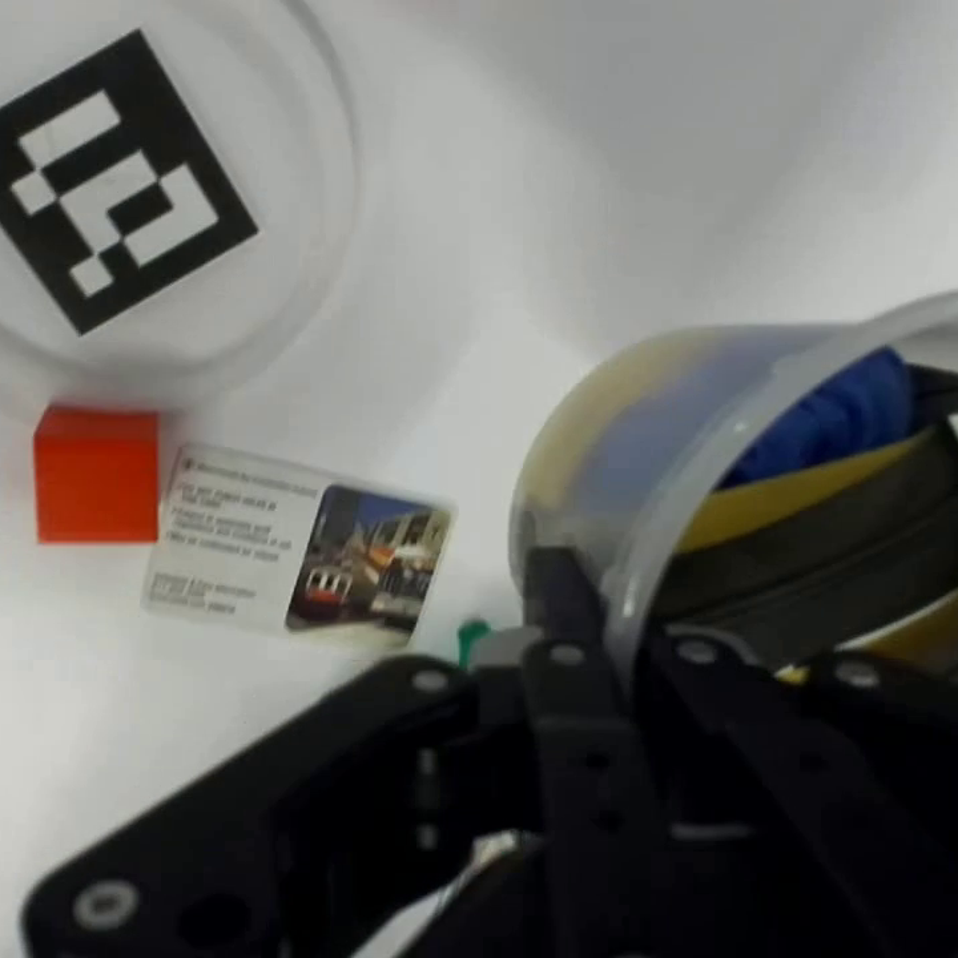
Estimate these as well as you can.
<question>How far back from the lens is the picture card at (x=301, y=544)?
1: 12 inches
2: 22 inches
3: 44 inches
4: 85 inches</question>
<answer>1</answer>
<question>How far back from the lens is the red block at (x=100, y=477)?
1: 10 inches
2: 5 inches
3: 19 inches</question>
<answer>1</answer>
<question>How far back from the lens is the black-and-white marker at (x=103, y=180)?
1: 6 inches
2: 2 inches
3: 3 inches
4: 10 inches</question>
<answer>4</answer>
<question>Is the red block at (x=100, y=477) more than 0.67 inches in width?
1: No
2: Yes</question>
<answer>2</answer>
